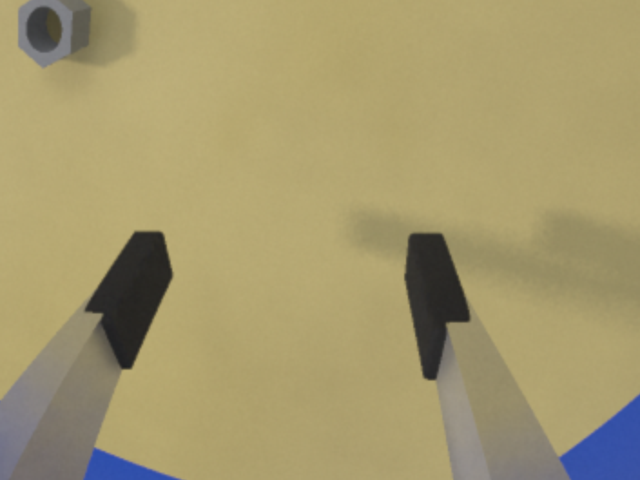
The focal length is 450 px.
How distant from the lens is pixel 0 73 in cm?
9.4

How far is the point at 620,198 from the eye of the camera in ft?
0.341

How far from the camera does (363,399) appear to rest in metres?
0.156

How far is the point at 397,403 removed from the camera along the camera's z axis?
0.516 feet

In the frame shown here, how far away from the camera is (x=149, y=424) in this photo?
0.593ft

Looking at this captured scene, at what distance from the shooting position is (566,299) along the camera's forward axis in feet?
0.411

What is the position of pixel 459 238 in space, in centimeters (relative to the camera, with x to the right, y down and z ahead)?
(3.7, 0.0, 11.4)

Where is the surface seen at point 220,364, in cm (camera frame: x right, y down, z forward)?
(-3.5, 4.4, 15.0)

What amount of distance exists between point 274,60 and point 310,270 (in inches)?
2.26

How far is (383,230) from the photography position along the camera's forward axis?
114 mm

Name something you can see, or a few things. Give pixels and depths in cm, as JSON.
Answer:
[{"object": "nut", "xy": [38, 31], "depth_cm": 8.4}]

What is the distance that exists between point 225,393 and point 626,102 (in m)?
0.160

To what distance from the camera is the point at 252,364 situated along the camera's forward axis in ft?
0.487
